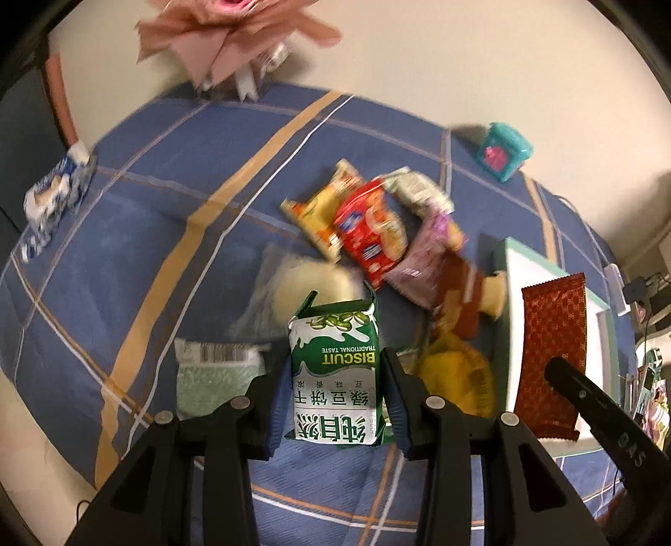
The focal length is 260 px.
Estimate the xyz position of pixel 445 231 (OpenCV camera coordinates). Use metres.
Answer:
(0.101, -0.052, 0.216)

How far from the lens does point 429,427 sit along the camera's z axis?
6.9cm

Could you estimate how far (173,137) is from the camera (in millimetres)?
288

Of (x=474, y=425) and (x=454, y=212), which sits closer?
(x=474, y=425)

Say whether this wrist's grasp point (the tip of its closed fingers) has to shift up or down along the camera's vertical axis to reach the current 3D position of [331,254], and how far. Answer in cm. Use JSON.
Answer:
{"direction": "up", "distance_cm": 6.3}

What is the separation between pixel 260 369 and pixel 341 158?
0.866 feet

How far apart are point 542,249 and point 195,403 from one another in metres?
0.453

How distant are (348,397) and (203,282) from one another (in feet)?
0.524

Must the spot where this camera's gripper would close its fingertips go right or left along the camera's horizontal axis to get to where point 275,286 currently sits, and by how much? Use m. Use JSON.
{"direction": "left", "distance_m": 0.039}

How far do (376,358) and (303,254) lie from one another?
0.142 meters

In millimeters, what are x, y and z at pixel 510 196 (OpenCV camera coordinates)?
(291, -153, 335)

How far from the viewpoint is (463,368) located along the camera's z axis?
15.6 centimetres

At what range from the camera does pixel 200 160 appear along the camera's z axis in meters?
0.267

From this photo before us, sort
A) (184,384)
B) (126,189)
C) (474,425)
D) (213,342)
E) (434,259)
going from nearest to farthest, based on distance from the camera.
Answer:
(474,425) → (184,384) → (213,342) → (434,259) → (126,189)

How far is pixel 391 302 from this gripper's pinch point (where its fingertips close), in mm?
104

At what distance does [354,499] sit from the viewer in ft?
0.462

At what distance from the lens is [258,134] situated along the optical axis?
304 mm

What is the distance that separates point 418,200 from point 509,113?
0.352 m

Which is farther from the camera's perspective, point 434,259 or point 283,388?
point 434,259

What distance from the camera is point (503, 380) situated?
0.177m

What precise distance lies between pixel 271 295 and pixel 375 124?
34.9cm

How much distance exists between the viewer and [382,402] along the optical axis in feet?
0.346

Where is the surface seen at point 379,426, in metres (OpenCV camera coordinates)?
(0.020, 0.060, 0.100)

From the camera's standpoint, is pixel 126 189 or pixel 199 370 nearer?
pixel 199 370

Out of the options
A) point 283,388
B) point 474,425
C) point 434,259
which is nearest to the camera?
point 474,425

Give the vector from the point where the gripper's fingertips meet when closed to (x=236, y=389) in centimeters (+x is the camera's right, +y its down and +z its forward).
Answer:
(-6.2, 2.9, 1.7)

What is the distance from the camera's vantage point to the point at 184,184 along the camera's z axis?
245 millimetres
